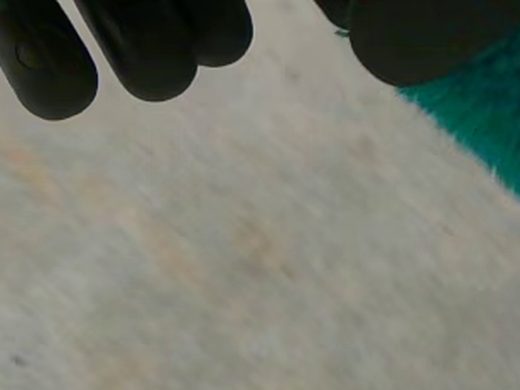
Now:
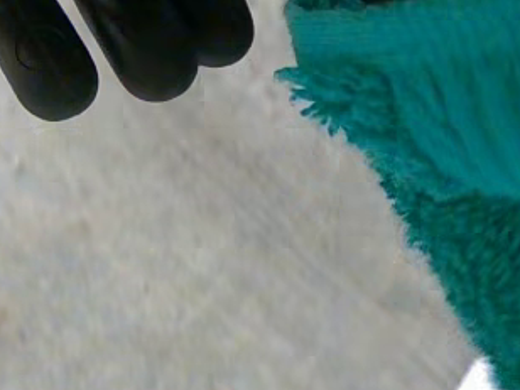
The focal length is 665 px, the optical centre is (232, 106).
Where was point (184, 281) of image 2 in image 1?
[497, 226]
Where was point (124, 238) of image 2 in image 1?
[416, 164]
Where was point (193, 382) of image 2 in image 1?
[508, 361]
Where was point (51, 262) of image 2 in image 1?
[325, 185]
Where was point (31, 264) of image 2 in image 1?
[301, 185]
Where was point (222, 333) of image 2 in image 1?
out of view
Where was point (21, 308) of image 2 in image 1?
[287, 236]
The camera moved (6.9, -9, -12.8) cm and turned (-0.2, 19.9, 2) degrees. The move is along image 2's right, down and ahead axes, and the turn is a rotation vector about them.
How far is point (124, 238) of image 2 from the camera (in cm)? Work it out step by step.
Match in image 1: (416, 164)
Lens distortion: small
Without the rotation = (416, 164) rotated by (0.2, -19.9, -2) degrees = (182, 157)
Shift in y = 157 - 238 = -81 px
Pixels from centre = 157 - 106 = 51 px
Depth = (focal length × move down - pixels from centre × move ahead) / shift = (665 × (-9) - 51 × (-12.8)) / (-81) = (-5985 - (-652.8)) / (-81) = -5332.2 / (-81) = 65.8 cm
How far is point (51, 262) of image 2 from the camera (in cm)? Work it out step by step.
Match in image 1: (325, 185)
Lens distortion: small
Without the rotation = (325, 185) rotated by (0.2, -19.9, -2) degrees = (94, 184)
Shift in y = 184 - 262 = -78 px
Pixels from centre = 184 - 106 = 78 px
Depth = (focal length × move down - pixels from centre × move ahead) / shift = (665 × (-9) - 78 × (-12.8)) / (-78) = (-5985 - (-998.4)) / (-78) = -4986.6 / (-78) = 63.9 cm
